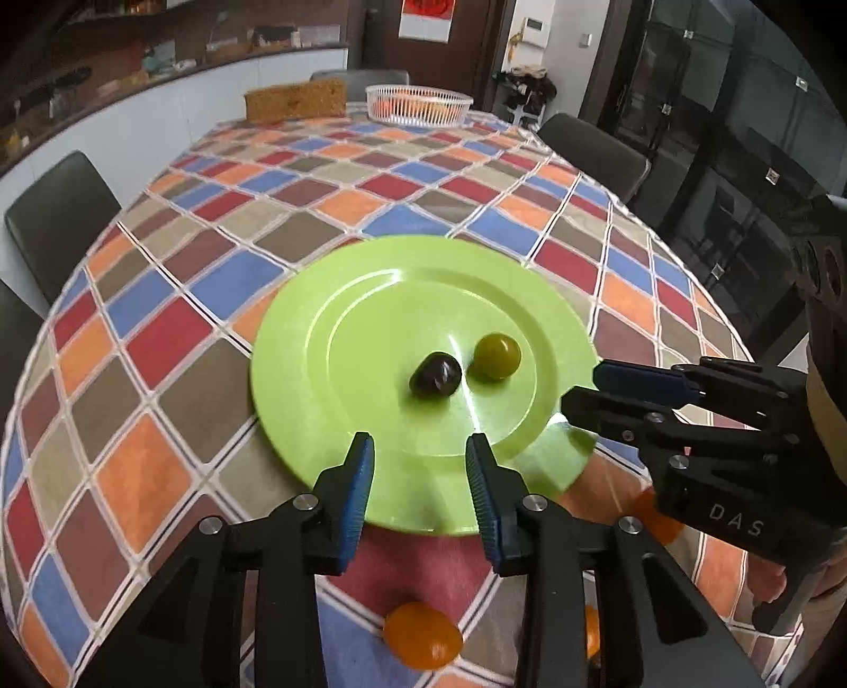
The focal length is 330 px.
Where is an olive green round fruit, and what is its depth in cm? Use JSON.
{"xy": [496, 356], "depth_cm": 18.4}
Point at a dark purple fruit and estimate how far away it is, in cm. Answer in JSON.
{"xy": [435, 374], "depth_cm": 17.5}
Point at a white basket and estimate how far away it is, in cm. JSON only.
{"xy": [419, 103], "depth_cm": 56.7}
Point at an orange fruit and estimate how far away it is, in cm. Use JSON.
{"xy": [422, 635], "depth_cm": 9.4}
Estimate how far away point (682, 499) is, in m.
0.062
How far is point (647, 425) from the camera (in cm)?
9.3
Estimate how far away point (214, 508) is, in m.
0.133
